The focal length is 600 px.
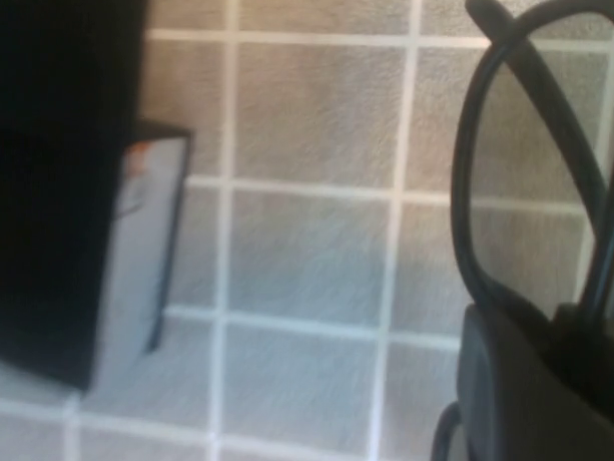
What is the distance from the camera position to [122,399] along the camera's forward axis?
19.7cm

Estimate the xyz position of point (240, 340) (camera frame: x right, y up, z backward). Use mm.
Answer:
(-20, -34, -185)

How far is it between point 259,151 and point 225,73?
2.4 centimetres

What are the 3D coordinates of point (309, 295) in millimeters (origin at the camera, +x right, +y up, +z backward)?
(1, -19, -179)

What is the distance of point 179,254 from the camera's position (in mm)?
185

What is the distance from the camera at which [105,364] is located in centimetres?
15.9

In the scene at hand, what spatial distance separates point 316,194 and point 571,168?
2.68 inches

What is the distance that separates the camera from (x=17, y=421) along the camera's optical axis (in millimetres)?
208

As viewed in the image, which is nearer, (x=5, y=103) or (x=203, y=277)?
(x=5, y=103)

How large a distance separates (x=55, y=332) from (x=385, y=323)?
0.089 metres

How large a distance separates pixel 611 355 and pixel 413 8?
10.4 cm

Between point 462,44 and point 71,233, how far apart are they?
11.1cm

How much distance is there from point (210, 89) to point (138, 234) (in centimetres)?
4.8

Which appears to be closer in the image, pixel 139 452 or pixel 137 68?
pixel 137 68

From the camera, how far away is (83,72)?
140 mm

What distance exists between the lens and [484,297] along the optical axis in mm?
166

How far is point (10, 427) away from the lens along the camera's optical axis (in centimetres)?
20.9

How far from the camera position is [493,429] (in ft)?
0.219

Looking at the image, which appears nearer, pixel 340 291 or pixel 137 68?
pixel 137 68

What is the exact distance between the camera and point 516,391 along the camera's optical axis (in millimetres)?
79

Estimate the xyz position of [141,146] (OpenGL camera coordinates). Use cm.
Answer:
(-4.1, 2.1, -15.0)
